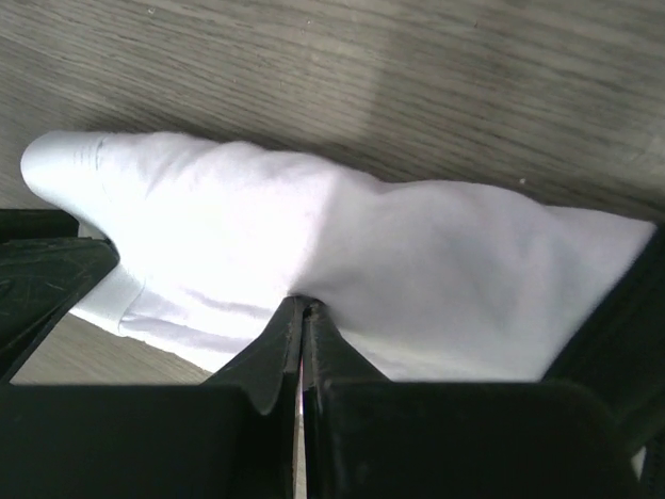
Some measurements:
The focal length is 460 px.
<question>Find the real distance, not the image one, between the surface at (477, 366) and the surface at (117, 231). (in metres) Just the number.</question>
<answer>0.126</answer>
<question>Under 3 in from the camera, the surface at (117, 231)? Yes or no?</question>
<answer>no</answer>
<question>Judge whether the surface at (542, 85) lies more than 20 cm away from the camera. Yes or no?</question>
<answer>no</answer>
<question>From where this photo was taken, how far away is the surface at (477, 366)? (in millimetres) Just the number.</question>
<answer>125</answer>
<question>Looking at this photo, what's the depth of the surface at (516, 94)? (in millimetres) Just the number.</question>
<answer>105</answer>
